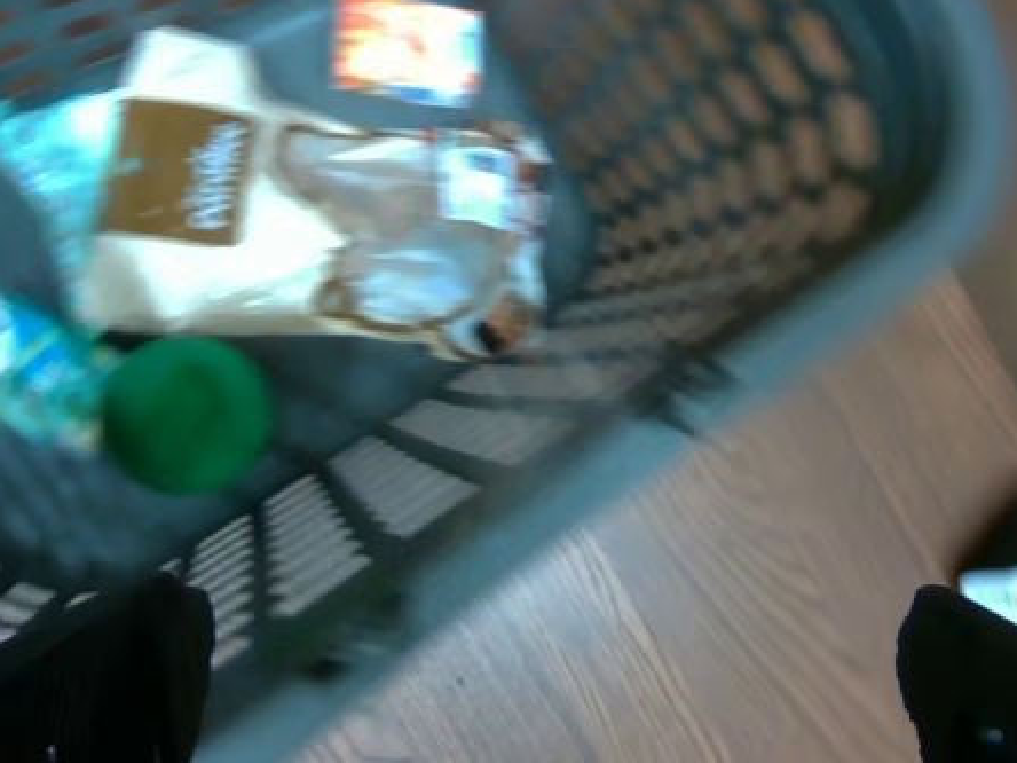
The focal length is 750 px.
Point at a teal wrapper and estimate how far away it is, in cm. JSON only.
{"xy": [21, 372], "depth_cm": 33.4}
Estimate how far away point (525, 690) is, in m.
0.46
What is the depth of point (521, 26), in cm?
41.5
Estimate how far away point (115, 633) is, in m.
0.08
